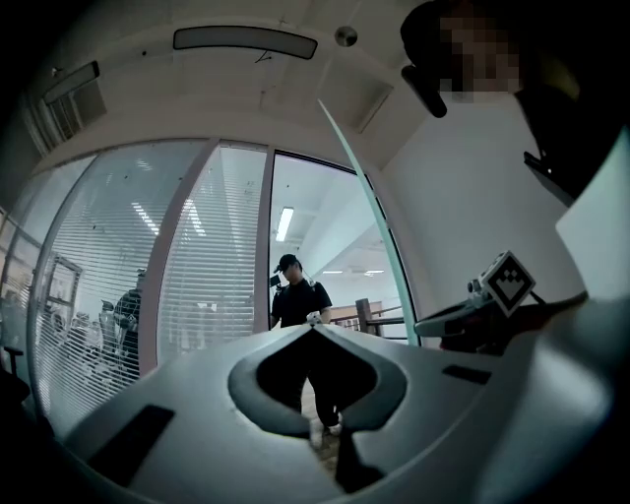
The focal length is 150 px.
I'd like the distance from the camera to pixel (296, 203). 301.8 centimetres
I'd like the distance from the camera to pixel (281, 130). 113.4 centimetres
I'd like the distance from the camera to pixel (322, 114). 171.6 centimetres
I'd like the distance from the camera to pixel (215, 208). 64.3 centimetres
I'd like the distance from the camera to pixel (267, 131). 106.2 centimetres
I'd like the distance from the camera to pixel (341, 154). 126.7 centimetres
